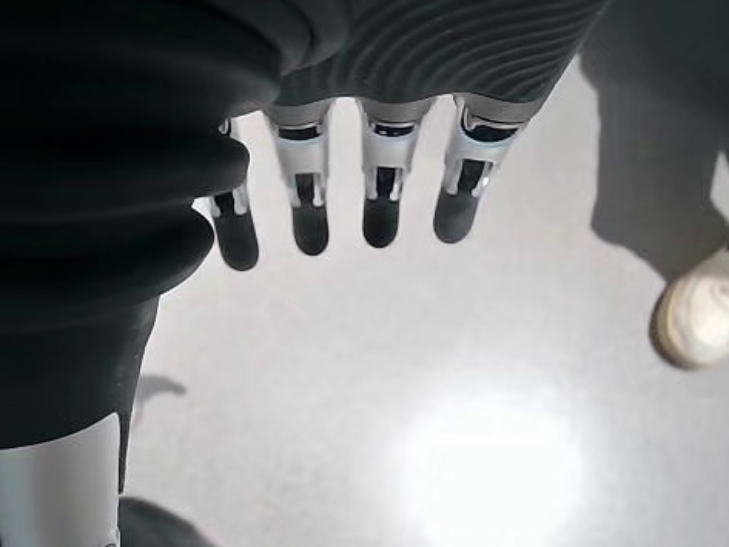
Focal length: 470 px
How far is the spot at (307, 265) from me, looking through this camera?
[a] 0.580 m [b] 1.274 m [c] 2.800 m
a
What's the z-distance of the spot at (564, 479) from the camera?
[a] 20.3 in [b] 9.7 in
a
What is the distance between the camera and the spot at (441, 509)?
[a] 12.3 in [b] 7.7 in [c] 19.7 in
c
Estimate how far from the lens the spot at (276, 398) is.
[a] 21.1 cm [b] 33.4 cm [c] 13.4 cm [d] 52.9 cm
d
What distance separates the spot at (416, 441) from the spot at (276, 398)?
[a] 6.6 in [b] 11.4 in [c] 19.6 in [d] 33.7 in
a
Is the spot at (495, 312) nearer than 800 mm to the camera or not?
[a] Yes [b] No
a
